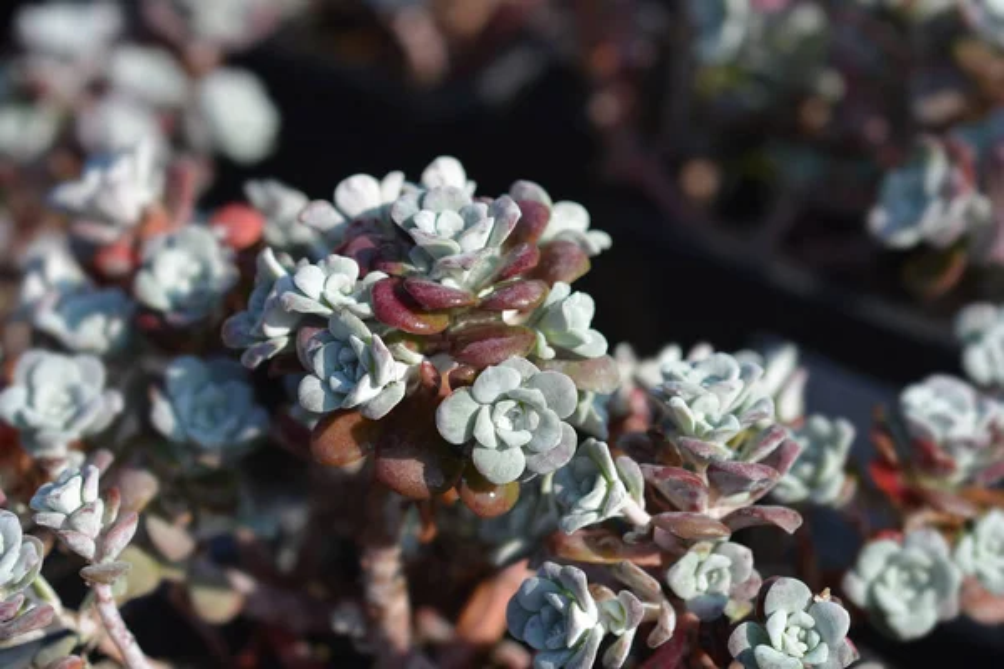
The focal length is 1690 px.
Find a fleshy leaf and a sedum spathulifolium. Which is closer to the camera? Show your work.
Fleshy leaf: pixel (404, 310), depth ≈ 23.3 cm
Sedum spathulifolium: pixel (906, 584), depth ≈ 26.4 cm
Depths: 23.3 < 26.4
Closer: fleshy leaf
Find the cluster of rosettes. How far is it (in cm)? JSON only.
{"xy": [430, 321], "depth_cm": 23.4}
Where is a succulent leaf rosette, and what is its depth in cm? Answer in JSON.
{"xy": [512, 420], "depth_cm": 23.1}
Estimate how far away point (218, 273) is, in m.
0.28
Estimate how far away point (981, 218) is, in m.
0.33
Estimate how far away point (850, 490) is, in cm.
27.5
